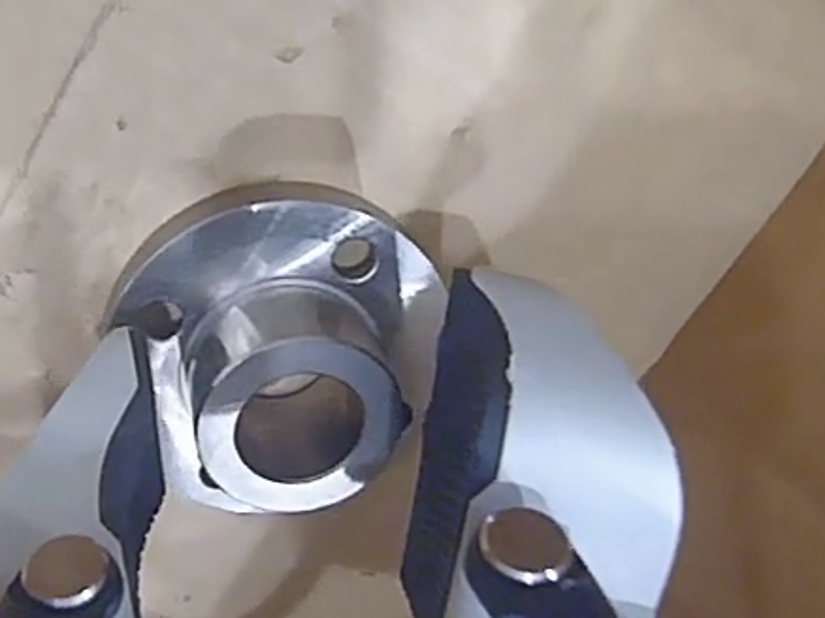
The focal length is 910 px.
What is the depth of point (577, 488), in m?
0.10
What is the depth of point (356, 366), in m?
0.13
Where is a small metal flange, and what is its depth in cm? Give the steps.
Position in the image: (287, 313)
Edges: (235, 190), (345, 497)
Size in the image = √((345 − 235)² + (497 − 190)²) = 326 px
Physical size ≈ 4.8 cm
Depth = focal length × physical size ÷ size in the image = 910 × 4.8 ÷ 326 = 13.4 cm
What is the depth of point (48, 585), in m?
0.08
